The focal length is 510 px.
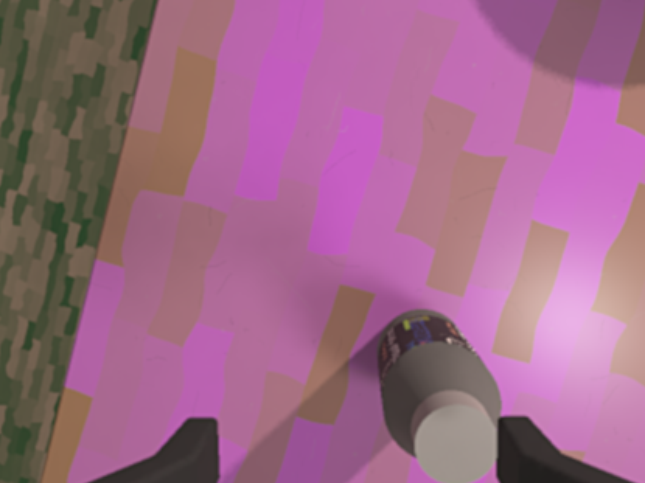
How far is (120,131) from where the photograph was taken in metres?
1.117

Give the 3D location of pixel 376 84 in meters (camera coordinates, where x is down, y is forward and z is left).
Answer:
(-0.084, 0.270, -0.029)

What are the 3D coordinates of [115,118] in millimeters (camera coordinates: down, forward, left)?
(-262, 1115, 438)

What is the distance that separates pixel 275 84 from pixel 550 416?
239mm

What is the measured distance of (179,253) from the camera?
28.7cm

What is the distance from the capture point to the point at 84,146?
3.696 feet

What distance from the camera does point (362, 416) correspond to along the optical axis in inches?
11.37

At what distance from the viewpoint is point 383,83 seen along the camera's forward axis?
0.884ft

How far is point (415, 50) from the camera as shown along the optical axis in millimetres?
267

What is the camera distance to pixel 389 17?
10.47 inches

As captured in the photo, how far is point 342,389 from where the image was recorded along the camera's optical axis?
0.945 feet

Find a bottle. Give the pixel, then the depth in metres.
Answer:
(439, 396), 0.187 metres
